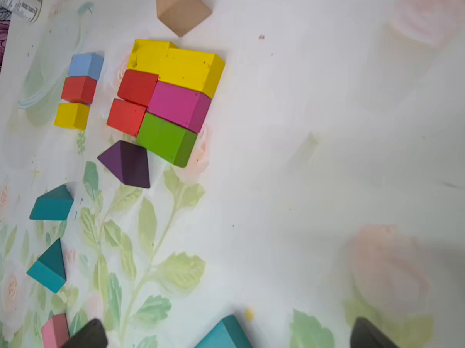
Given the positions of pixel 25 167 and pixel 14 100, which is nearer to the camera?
pixel 25 167

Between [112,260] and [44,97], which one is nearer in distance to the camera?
[112,260]

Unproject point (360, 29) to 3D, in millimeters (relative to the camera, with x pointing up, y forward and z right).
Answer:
(84, 166, 79)

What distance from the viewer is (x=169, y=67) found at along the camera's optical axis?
0.799 feet

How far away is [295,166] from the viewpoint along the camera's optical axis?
6.85 inches

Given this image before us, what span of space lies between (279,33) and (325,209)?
0.417 ft

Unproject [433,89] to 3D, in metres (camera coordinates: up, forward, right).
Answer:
(0.041, 0.140, 0.105)

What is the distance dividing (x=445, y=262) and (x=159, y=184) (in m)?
0.21

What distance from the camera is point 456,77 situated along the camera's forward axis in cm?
13.5

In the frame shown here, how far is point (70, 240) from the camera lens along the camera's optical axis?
0.32 meters

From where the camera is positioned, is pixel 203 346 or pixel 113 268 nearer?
pixel 203 346

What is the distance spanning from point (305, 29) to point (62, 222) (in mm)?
355

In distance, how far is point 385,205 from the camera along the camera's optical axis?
0.14m

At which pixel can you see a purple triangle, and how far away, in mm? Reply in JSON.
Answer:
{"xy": [126, 164], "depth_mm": 240}

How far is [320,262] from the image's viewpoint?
0.16 m

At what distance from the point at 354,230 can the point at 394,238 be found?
19 mm

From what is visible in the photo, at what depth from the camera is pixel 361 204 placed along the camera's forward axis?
0.15 metres

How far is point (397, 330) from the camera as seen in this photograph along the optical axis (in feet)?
0.43
